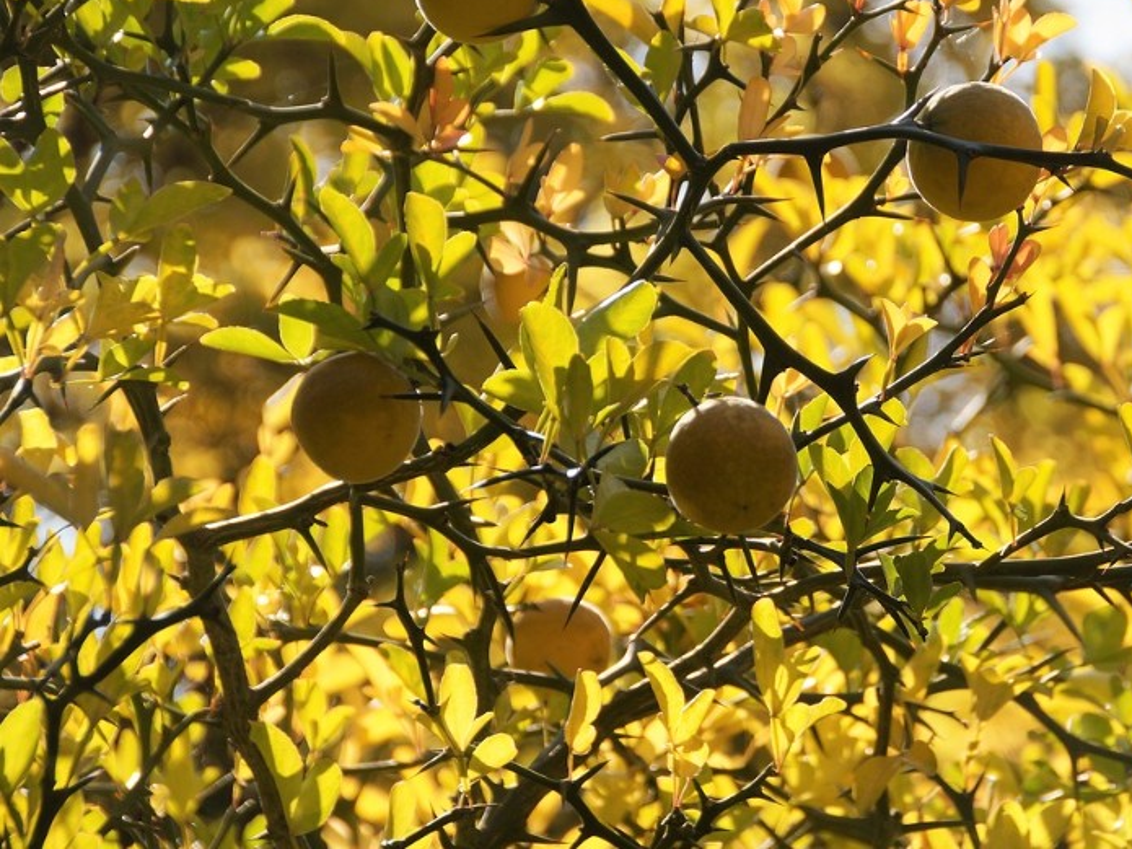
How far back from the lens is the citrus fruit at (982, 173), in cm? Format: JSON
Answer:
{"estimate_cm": 68}
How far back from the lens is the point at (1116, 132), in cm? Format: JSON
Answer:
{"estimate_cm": 72}
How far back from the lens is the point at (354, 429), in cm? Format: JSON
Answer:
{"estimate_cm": 65}
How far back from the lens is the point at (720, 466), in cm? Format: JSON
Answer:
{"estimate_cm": 62}
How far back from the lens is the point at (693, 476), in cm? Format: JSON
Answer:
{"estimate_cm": 62}
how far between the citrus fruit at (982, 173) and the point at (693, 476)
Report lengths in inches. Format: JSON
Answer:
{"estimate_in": 5}
